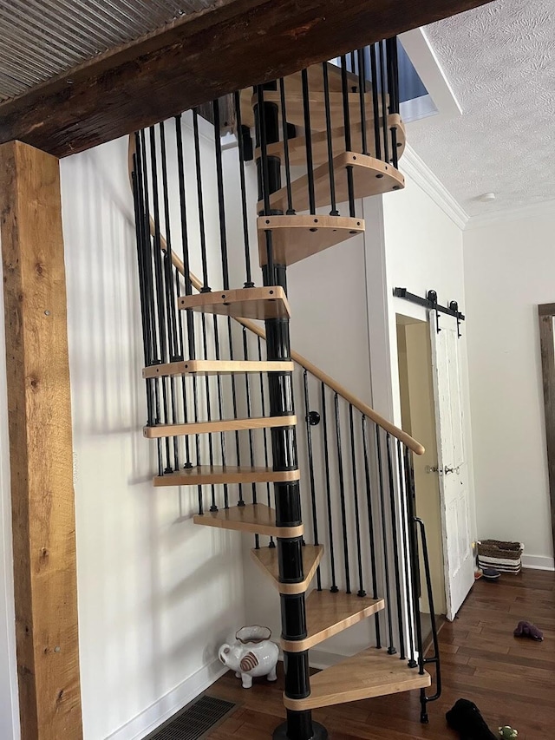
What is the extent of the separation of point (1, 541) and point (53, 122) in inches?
57.5

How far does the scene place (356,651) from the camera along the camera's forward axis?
120 inches

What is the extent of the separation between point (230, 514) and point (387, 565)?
881 millimetres

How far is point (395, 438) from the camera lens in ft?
9.55

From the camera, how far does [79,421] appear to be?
2379 mm

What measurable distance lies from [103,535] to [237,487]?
1.02 m

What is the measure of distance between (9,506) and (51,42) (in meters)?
1.51

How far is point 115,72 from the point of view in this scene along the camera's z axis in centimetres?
180

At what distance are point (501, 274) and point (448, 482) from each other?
1.93m

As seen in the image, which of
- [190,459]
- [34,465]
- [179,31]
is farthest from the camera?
[190,459]

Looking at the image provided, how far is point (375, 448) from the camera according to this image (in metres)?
3.04

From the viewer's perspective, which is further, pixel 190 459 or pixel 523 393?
pixel 523 393

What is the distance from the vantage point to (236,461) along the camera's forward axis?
3414 millimetres

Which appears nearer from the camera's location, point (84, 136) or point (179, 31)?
point (179, 31)

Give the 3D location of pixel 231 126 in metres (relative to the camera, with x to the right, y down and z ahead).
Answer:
(-0.25, -1.33, 3.19)

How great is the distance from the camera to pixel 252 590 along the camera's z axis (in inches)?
133

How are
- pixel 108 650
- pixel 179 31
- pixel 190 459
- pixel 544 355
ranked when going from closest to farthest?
pixel 179 31, pixel 108 650, pixel 190 459, pixel 544 355

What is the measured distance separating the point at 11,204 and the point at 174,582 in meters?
1.86

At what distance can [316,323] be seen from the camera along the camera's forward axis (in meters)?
3.27

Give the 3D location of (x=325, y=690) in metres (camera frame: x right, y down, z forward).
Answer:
(0.20, 1.32, 2.39)

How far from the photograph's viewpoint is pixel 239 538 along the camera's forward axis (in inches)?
134

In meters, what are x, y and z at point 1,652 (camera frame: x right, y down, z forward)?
(-0.97, 0.99, 2.05)
